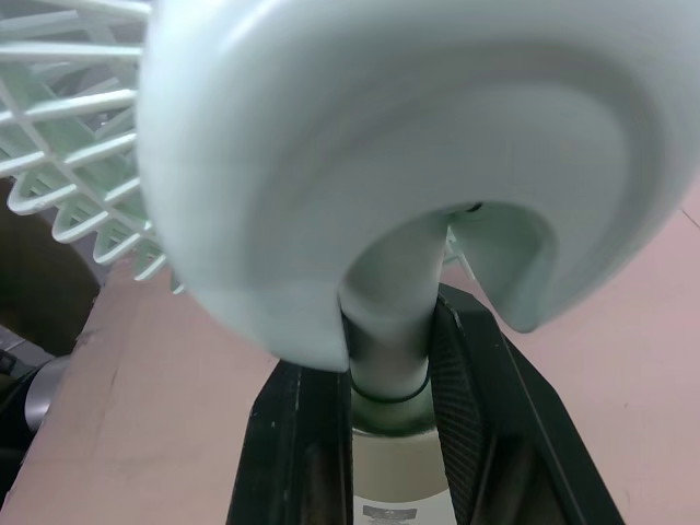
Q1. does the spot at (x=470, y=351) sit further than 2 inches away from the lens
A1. Yes

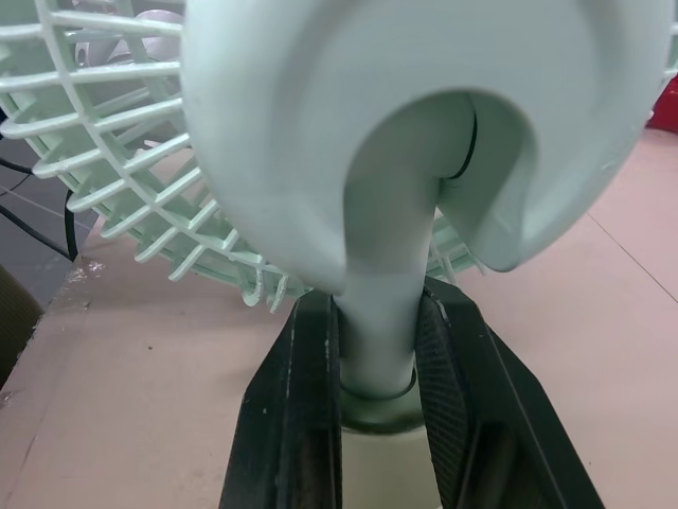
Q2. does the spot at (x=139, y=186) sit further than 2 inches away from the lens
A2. Yes

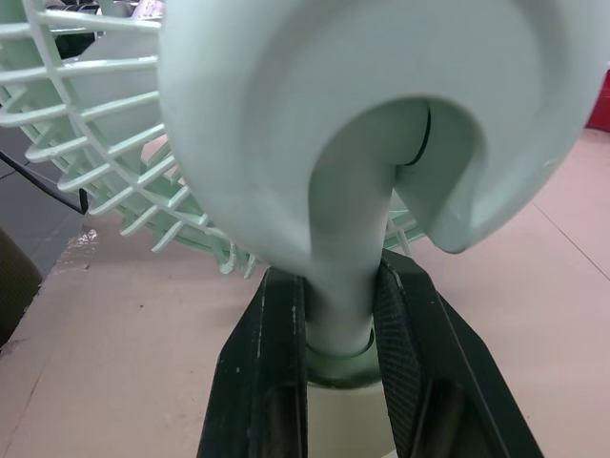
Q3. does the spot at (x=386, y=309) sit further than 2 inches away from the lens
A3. Yes

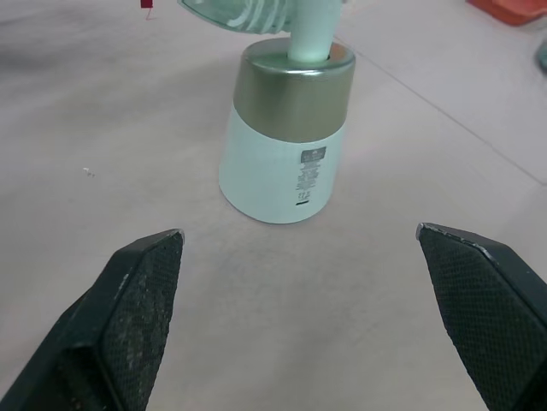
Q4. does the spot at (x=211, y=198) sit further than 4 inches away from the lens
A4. Yes

